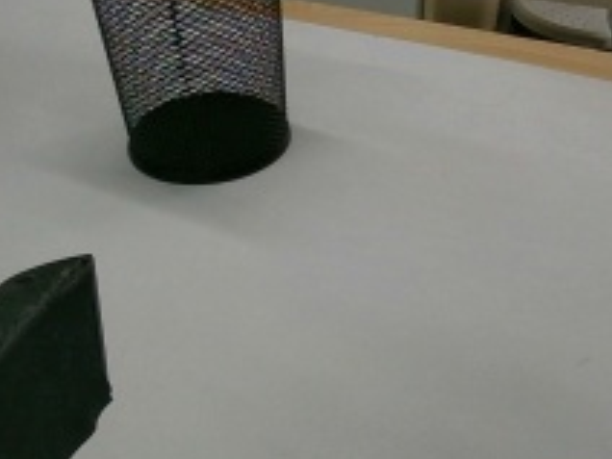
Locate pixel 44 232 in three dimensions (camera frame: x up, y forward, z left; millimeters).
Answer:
(-1, 272, 112)

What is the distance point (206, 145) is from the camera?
0.286 meters

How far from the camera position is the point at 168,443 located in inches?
7.32

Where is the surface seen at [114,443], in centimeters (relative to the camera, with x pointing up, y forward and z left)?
(-6.4, 18.7, 5.7)

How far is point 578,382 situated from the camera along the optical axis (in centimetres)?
19.6

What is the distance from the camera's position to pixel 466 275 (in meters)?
0.238

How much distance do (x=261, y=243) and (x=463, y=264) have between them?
8.1 cm

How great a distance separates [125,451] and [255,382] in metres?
0.044

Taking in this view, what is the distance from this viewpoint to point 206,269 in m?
0.248

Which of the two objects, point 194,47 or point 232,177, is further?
point 232,177

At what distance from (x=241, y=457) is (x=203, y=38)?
16.2cm

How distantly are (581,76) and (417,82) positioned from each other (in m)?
0.098

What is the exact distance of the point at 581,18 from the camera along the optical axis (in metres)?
1.809

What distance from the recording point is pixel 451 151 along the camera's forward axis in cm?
30.9

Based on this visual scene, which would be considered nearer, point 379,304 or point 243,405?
point 243,405

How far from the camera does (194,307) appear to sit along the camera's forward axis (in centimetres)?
23.1

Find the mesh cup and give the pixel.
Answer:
(194,38)
